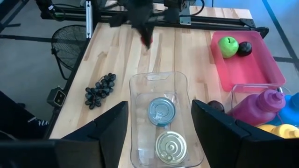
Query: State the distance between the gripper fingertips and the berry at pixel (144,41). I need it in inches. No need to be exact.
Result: Approx. 14 in.
